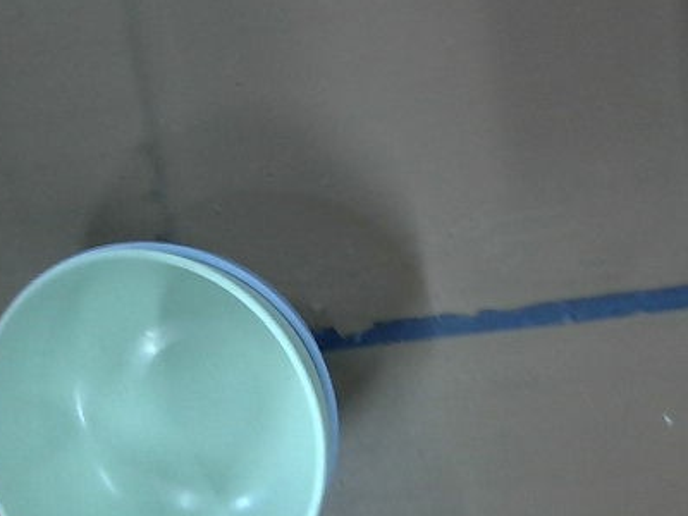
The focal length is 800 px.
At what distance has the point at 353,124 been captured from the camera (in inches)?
12.27

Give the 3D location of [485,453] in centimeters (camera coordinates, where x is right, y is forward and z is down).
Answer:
(5.9, 33.3, 8.2)

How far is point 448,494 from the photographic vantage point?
1.108ft

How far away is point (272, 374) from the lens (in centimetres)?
32.1

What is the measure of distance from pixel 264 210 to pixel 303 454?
0.100m

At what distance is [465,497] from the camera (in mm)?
338

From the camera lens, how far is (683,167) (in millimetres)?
304

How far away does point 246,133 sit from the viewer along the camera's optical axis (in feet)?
1.037

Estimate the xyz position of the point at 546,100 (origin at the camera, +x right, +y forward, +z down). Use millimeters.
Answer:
(76, 304, -59)

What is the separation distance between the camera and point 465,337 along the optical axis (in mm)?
324

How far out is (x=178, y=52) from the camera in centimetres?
31.2

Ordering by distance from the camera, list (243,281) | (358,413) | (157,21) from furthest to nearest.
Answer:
1. (358,413)
2. (157,21)
3. (243,281)

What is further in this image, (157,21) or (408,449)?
(408,449)

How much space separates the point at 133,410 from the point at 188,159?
0.109m

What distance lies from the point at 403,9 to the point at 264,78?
0.193 ft

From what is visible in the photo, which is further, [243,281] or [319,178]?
[319,178]

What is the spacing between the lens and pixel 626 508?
1.088 ft

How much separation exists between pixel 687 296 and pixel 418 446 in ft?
0.401

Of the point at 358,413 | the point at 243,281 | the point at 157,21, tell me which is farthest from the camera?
the point at 358,413

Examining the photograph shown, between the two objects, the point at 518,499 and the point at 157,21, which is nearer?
the point at 157,21

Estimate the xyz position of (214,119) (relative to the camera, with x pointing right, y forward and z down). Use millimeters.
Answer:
(-52, 316, -55)

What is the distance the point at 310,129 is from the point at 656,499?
20.7cm

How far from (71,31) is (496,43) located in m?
0.166
